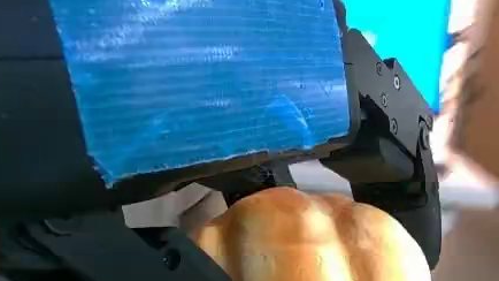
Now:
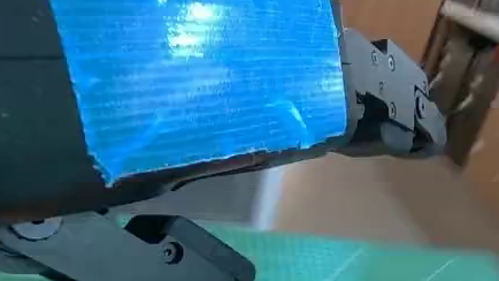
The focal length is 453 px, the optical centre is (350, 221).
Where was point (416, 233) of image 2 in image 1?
out of view
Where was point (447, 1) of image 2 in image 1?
out of view
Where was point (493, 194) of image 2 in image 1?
out of view
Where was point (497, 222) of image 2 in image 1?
out of view
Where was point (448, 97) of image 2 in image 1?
out of view
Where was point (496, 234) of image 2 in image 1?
out of view
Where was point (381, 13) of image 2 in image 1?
out of view
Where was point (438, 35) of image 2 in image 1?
out of view
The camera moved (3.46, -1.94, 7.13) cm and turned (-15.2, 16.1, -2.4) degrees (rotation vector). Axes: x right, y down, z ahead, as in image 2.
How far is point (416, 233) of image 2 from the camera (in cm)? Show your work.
Same point in image 1: out of view, so can't triangulate
Depth ≈ 176.9 cm
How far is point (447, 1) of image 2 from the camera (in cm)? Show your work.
Same point in image 1: out of view, so can't triangulate
Depth ≈ 293.8 cm
